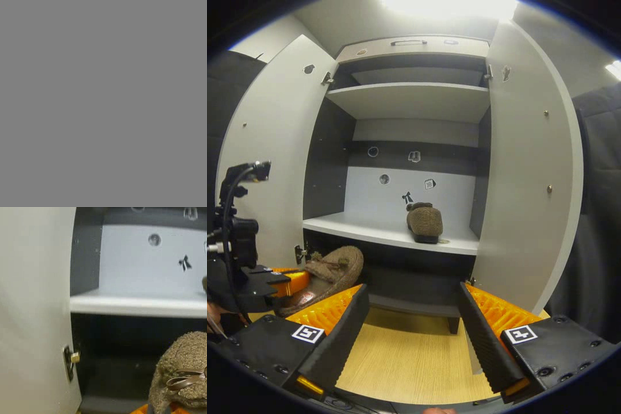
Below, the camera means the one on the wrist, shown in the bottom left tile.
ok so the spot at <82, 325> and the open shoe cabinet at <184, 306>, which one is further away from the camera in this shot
spot at <82, 325>
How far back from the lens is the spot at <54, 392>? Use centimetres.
29.3
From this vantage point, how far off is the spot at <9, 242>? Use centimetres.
18.1
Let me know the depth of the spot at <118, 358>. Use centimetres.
54.8
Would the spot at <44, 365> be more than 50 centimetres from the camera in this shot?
no
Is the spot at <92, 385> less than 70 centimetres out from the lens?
yes
